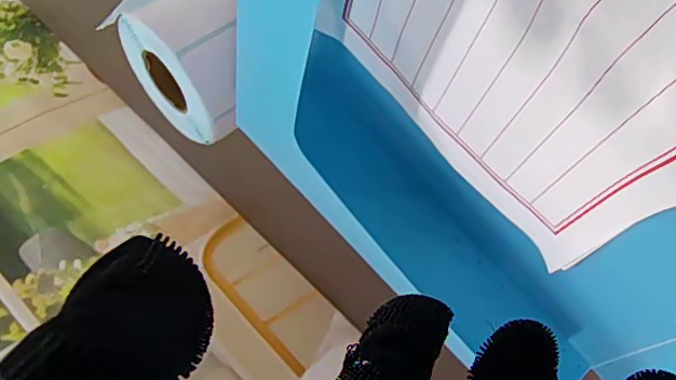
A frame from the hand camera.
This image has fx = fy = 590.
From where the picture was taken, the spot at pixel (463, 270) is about 29.9 cm away.
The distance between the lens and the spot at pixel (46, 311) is 53.7 cm.
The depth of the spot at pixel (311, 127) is 29.5 cm.
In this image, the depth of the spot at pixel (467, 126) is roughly 27.0 cm.
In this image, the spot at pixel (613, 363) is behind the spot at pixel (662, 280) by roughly 5.6 cm.
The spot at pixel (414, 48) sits 26.9 cm from the camera.
